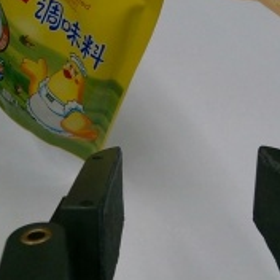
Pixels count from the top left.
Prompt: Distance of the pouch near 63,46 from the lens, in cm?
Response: It's 22.5 centimeters away.

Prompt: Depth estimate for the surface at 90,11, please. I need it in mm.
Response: Roughly 202 millimeters.

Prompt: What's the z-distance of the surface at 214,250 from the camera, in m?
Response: I'd estimate 0.278 meters.

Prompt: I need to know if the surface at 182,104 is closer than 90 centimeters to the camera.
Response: Yes

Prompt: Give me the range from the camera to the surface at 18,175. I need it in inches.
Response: I'd say 13.0 inches.

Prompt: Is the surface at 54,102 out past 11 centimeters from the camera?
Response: Yes

